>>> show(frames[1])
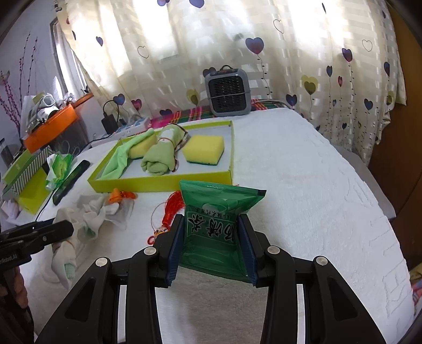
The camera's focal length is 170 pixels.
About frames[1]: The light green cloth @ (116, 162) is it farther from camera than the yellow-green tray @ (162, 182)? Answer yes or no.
yes
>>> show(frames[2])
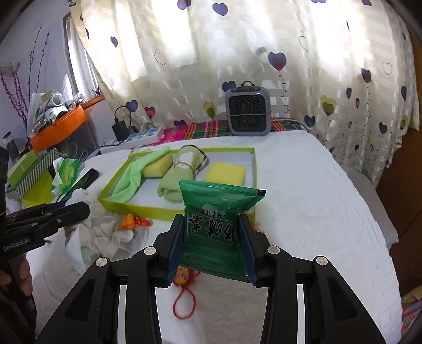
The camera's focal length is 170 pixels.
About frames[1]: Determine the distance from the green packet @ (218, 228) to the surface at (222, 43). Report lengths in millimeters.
542 mm
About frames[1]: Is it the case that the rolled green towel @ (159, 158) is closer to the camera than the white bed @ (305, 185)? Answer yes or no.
no
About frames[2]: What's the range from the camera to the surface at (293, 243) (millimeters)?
179 mm
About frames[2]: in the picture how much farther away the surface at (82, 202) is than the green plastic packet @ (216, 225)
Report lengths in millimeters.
22 mm
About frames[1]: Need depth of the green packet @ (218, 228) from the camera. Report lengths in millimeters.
111 mm
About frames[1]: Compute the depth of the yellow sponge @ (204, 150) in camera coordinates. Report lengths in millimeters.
256 mm
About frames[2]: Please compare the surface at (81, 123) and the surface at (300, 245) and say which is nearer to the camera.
the surface at (300, 245)
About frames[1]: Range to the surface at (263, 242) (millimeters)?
83 mm
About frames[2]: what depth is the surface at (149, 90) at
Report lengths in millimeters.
509 mm
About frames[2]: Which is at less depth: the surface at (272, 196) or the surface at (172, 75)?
the surface at (272, 196)
